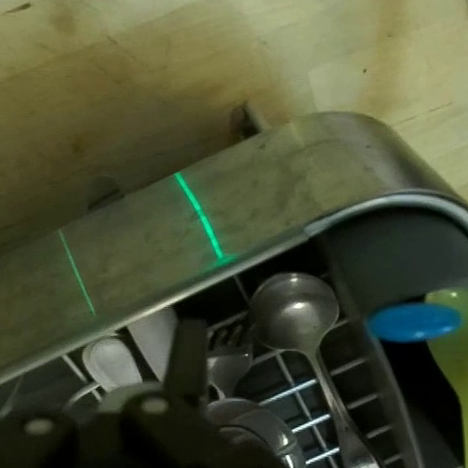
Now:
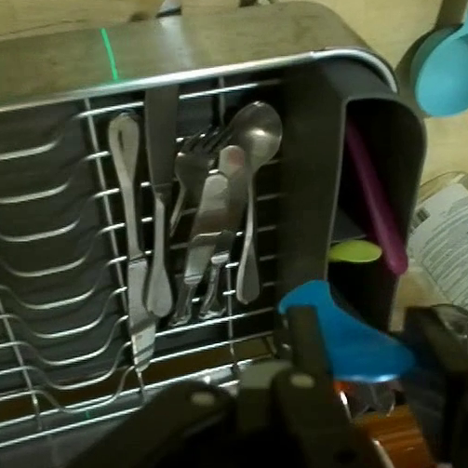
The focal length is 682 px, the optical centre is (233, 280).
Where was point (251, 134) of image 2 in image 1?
[287, 311]
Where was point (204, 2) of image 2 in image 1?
[175, 144]
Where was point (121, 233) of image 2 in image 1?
hidden
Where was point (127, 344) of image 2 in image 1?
out of view
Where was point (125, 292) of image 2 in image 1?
out of view
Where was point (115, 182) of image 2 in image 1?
hidden
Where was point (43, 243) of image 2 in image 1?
out of view
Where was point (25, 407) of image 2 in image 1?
out of view
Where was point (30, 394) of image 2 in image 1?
out of view
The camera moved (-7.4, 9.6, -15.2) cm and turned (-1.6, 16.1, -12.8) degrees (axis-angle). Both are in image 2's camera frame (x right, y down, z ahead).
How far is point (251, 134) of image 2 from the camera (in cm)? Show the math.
In image 1: (287, 311)
Lens distortion: small
Corrected for the turn = (287, 311) rotated by (1.6, -16.1, 12.8) degrees = (89, 282)
Parallax in x = 89 - 251 = -162 px
Pixels from centre = 89 - 233 = -144 px
Depth = (focal length · move right - pixels from centre · move ahead) / parallax = (682 · (-7.4) - (-144) · (-15.2)) / (-162) = (-5046.8 - 2188.8) / (-162) = -7235.6 / (-162) = 44.7 cm
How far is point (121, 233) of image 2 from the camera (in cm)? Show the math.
In image 1: hidden, so can't triangulate
Estimated depth ≈ 49.2 cm
